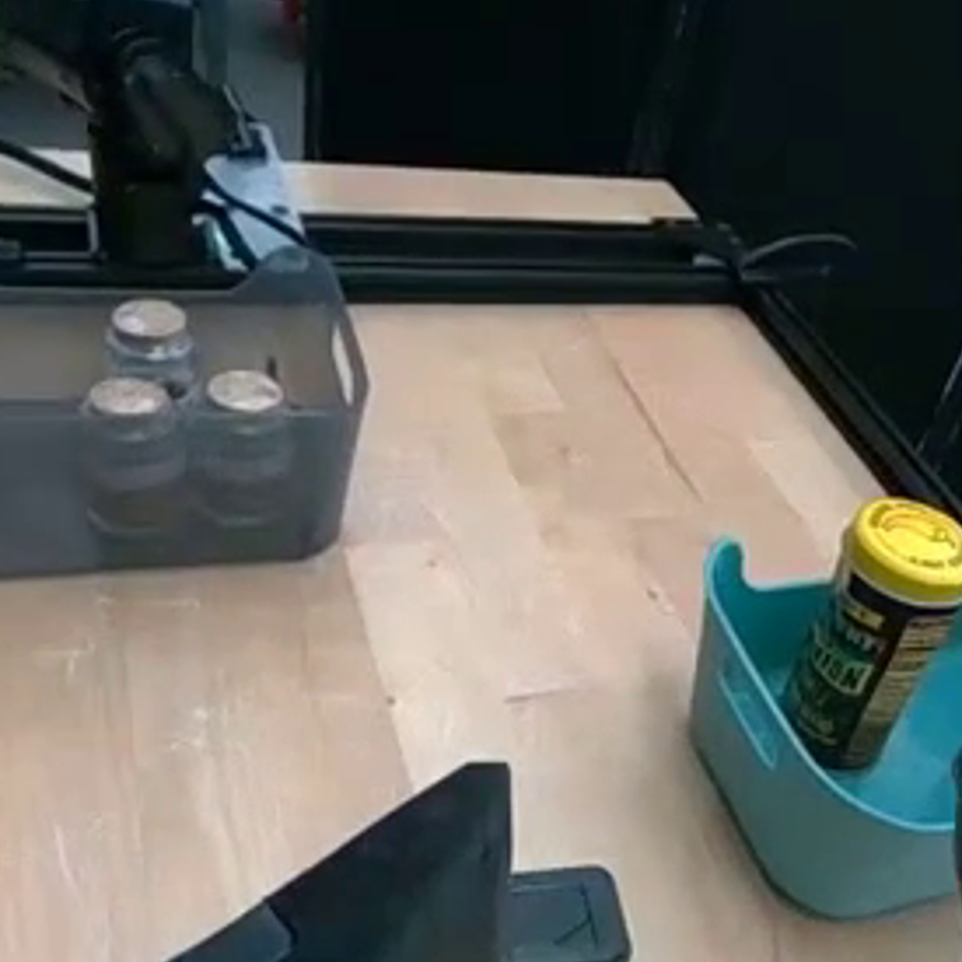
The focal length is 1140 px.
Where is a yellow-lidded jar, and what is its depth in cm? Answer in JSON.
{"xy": [911, 561], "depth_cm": 39.8}
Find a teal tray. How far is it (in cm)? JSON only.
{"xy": [848, 830], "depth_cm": 37.1}
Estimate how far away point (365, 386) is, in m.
0.458
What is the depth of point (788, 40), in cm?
130.1
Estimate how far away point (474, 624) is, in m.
0.489
